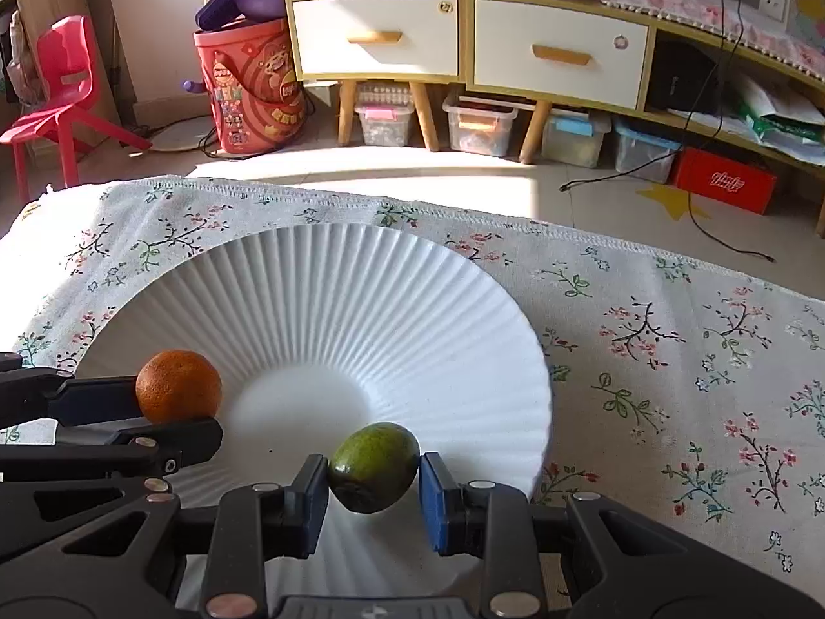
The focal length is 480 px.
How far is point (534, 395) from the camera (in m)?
0.176
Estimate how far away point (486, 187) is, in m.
0.989
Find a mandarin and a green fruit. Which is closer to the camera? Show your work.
Mandarin: pixel (178, 385), depth ≈ 17.7 cm
Green fruit: pixel (375, 466), depth ≈ 13.7 cm
Comparison: 13.7 < 17.7
Closer to the camera: green fruit
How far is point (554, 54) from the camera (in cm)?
79.4
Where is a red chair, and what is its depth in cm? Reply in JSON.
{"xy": [60, 90], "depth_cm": 109.5}
